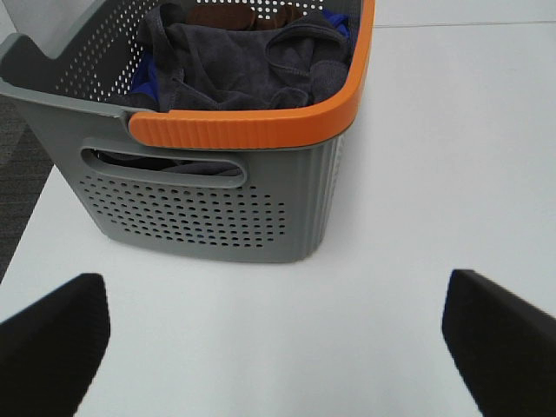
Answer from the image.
- sideways offset of the perforated basket @ (217, 217) from fingertips: left 4.5 cm
- sideways offset of the towel @ (234, 69) from fingertips: left 4.4 cm
- EE-frame vertical error the towel @ (234, 69): up 2.4 cm
- fingertips to the perforated basket @ (217, 217) along approach axis: 21.8 cm
- forward reach from fingertips to the towel @ (234, 69): 43.4 cm
